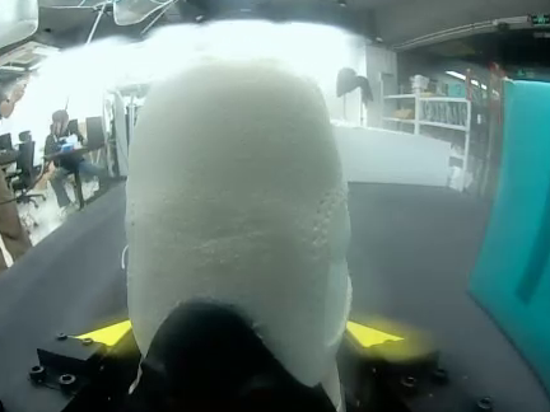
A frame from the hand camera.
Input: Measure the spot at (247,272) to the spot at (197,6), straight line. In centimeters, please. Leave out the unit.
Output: 480.2
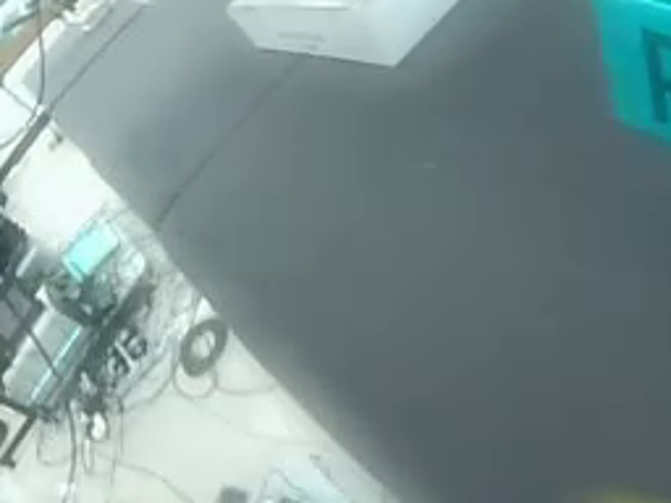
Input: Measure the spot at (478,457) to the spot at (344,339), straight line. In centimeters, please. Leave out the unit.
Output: 17.9
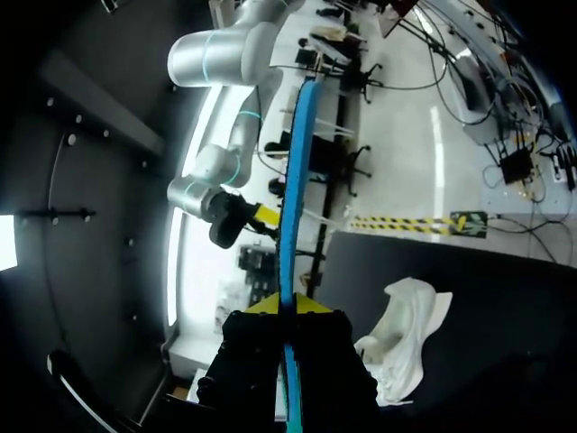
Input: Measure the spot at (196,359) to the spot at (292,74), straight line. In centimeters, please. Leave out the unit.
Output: 586.8
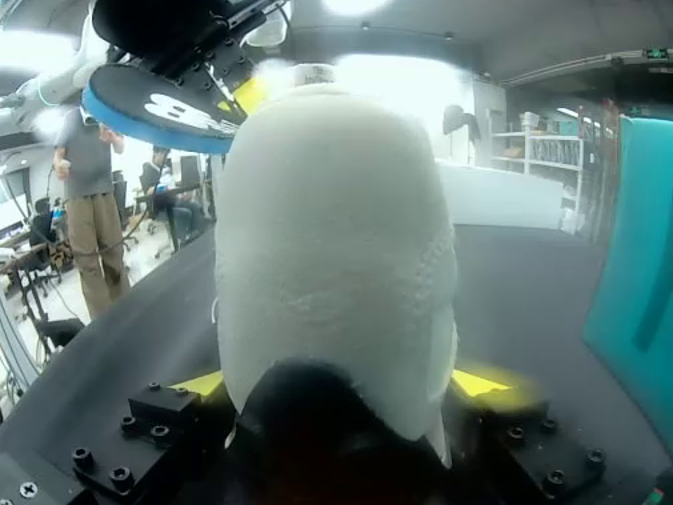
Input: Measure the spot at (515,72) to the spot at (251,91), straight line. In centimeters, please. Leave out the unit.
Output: 527.6
